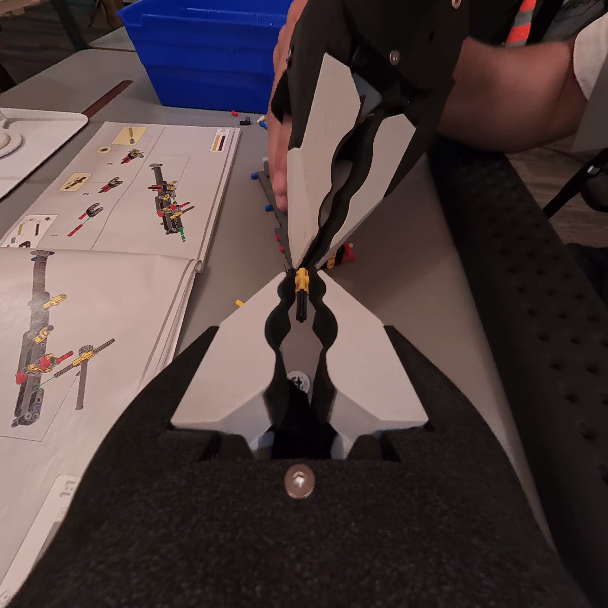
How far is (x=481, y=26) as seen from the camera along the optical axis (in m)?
0.814

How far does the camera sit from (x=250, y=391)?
72 millimetres

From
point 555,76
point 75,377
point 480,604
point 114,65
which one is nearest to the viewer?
point 480,604

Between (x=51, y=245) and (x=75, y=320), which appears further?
(x=51, y=245)

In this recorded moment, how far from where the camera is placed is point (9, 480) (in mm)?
146

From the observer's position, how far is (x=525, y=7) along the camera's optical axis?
143.3cm

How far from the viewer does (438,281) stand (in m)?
0.239

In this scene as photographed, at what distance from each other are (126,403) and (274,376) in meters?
0.151

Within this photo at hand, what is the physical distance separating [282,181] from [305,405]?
5.65 inches

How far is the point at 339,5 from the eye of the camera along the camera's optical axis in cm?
11.2

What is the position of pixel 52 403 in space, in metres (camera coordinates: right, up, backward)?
(-0.165, -0.065, -0.167)

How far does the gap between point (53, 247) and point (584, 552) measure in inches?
16.87

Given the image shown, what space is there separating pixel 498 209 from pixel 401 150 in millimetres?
190

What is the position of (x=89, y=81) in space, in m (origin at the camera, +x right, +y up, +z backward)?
(-0.383, 0.397, -0.456)

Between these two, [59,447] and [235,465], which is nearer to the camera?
[235,465]

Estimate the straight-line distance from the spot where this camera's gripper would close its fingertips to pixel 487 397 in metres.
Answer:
0.157

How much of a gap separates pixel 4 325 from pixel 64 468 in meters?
0.116

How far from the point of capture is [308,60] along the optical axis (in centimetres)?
11.5

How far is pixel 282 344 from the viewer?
199 millimetres

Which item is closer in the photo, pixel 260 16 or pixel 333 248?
pixel 333 248

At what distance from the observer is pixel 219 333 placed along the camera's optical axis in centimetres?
9.3

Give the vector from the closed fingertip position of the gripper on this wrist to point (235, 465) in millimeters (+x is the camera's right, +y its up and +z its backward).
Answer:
(-14, -47, 101)

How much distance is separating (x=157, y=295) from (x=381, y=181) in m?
0.186

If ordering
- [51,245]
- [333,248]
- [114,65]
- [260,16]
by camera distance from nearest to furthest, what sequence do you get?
1. [333,248]
2. [51,245]
3. [260,16]
4. [114,65]

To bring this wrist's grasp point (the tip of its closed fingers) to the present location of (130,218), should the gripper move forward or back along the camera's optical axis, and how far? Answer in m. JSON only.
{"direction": "forward", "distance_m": 0.109}

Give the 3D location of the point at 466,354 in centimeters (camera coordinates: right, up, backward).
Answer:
(12.7, -4.0, -20.0)

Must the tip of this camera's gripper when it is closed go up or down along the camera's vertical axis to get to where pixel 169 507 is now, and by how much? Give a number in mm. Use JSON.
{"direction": "down", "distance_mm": 51}
